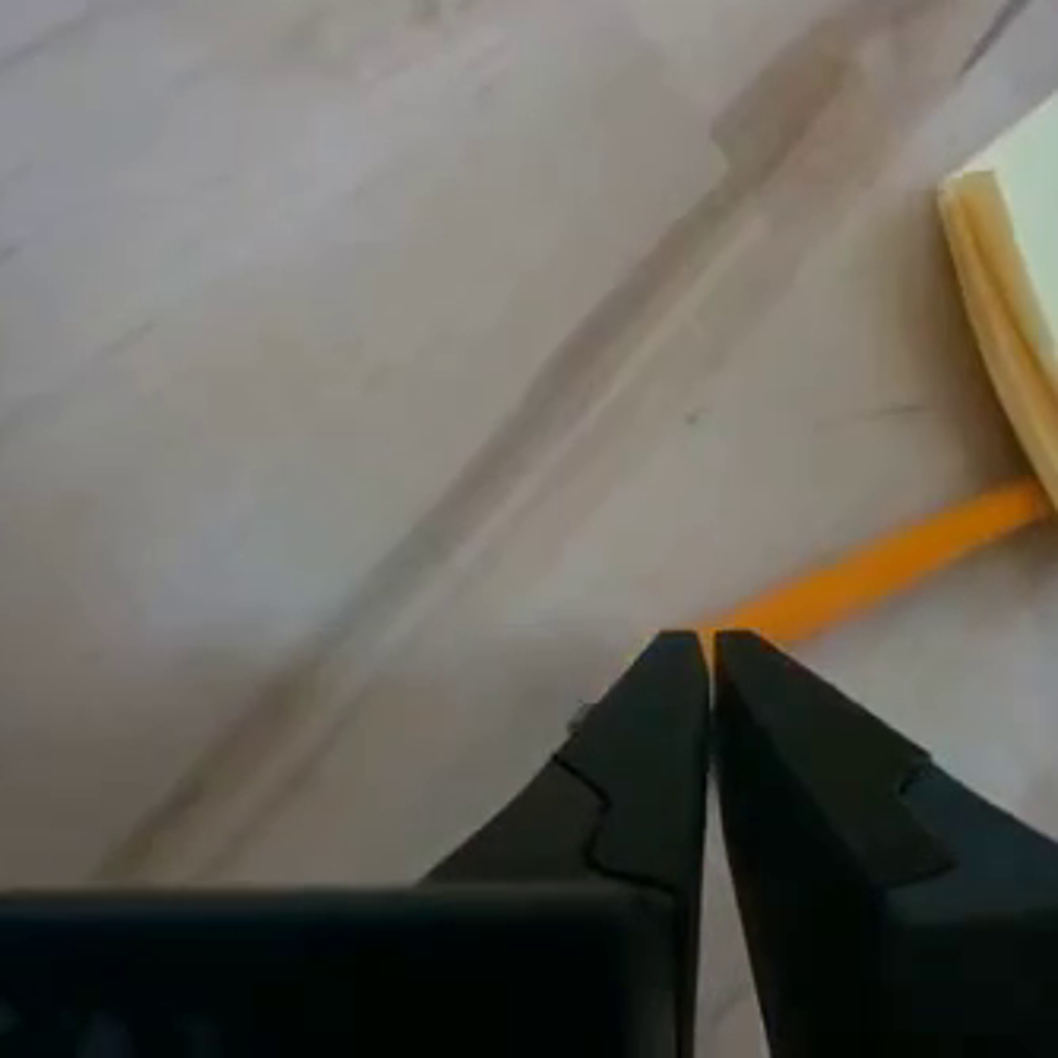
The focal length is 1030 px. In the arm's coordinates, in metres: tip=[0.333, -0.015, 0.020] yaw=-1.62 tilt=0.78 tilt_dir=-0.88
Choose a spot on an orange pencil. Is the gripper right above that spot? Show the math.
Orange pencil: pixel (879, 565)
Where the gripper would land: (650, 674)
Offset right in the image ~ 0.034 m
Offset up in the image ~ 0.014 m
Image right, in the arm's axes = (cos(yaw), sin(yaw)) = (cos(-1.62), sin(-1.62)) = (-0.049, -0.999)
Image up, in the arm's axes = (-sin(yaw), cos(yaw)) = (0.999, -0.049)
Move = offset right * image right + offset up * image up = 0.034 * (-0.049, -0.999) + 0.014 * (0.999, -0.049) = (0.012, -0.035) m
Goal = tip + move = (0.333, -0.015) + (0.012, -0.035) = (0.345, -0.050) m
Length of the move = sqrt(0.012**2 + (-0.035)**2) = 0.037 m
Lined up (within 0.02 m)? 0.037 >= 0.02, so no
